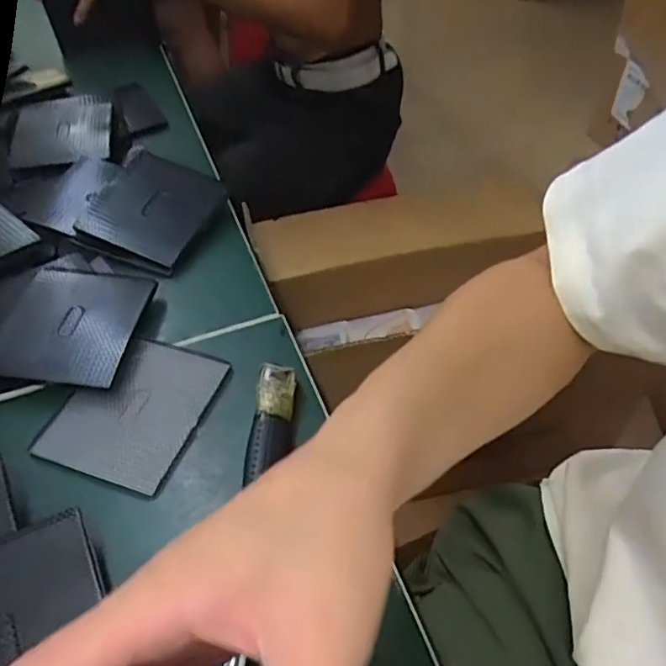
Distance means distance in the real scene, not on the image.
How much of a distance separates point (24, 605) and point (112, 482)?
0.281 feet

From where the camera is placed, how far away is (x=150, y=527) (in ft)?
1.165

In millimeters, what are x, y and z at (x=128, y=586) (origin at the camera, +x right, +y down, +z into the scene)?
(-59, 73, 170)

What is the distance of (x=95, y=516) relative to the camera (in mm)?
359

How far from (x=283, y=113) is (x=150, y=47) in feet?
0.985

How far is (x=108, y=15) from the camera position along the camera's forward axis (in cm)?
74.6

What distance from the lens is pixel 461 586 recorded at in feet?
1.521

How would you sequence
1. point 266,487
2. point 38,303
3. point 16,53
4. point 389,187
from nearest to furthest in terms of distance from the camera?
point 266,487 → point 38,303 → point 16,53 → point 389,187

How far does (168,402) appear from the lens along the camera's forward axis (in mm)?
415

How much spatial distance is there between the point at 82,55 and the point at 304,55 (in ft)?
1.061

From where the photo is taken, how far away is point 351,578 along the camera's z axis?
179mm

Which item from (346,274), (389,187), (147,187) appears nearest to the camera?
(147,187)

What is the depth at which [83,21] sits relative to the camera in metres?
0.745

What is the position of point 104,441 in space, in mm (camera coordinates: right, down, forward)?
(-153, 72, 396)

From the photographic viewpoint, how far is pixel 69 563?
1.051 ft

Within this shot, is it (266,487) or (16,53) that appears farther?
(16,53)

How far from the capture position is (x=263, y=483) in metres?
0.196

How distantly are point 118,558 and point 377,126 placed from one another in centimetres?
88.9

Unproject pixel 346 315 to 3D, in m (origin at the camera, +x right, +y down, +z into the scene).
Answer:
(0.023, -0.029, 1.002)

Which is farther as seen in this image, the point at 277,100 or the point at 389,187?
the point at 389,187

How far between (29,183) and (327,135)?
61.2cm

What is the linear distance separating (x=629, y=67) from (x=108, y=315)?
5.945ft

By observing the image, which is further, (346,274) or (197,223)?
(346,274)
